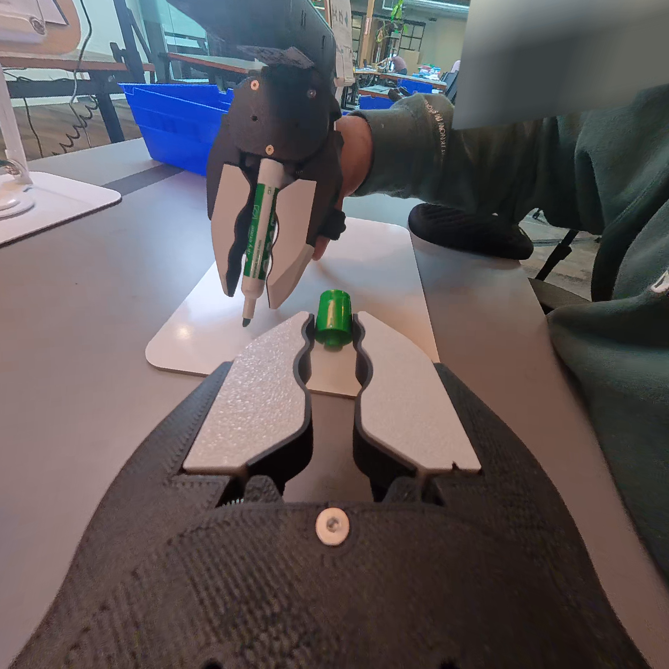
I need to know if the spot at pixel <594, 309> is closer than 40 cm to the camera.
Yes.
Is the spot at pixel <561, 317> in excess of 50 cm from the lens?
No.
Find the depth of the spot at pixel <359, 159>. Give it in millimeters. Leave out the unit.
235
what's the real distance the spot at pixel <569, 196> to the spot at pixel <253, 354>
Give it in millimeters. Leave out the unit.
378
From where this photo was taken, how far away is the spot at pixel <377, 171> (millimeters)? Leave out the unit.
252
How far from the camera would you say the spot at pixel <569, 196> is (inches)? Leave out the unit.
11.8
